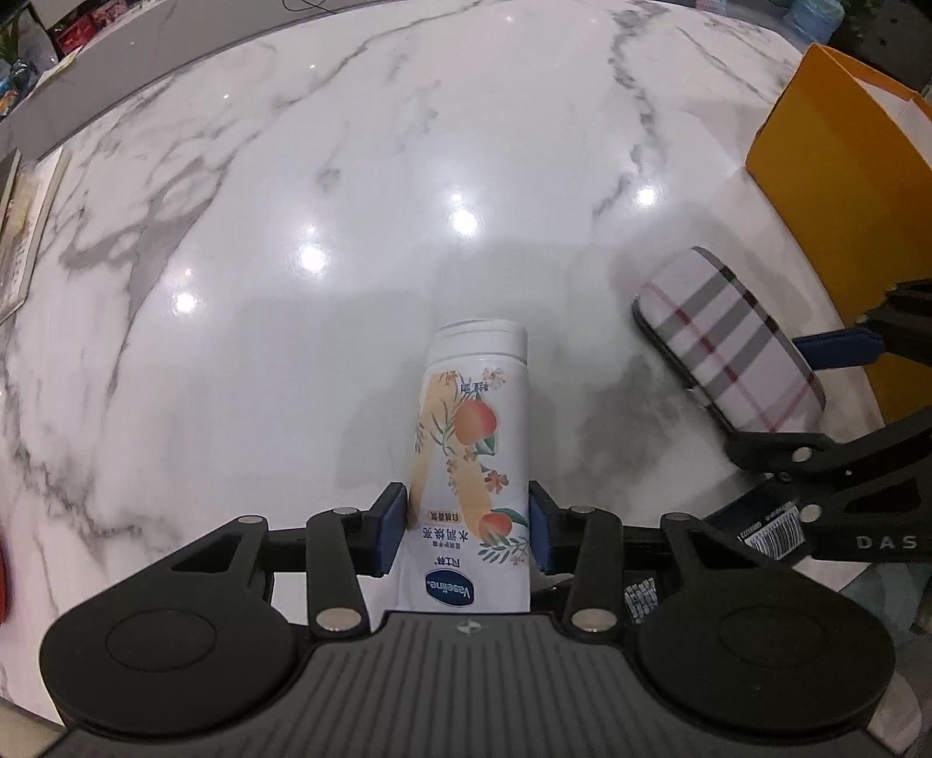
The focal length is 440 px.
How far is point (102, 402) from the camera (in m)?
0.180
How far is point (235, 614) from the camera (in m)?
0.055
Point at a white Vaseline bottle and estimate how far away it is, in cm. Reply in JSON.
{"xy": [467, 538], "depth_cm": 12.7}
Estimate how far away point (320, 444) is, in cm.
17.4
